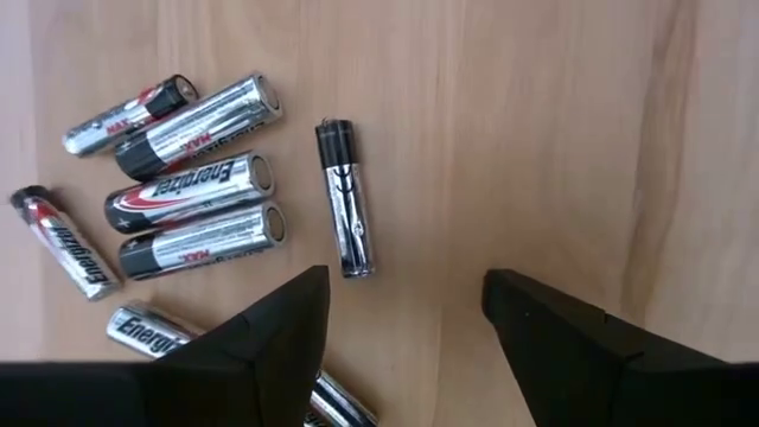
Scanning the picture left to right like English text, which would you reach first, the shiny metallic battery at 243,230 or the small battery at 49,221?
=> the small battery
If a grasp were aimed at the exact centre of this view, on which side of the gripper would the shiny metallic battery at 243,230 be, right or left?
=> left
If the robot shifts sideways to the camera's left, does it go toward or away from the small battery at 49,221?
=> toward
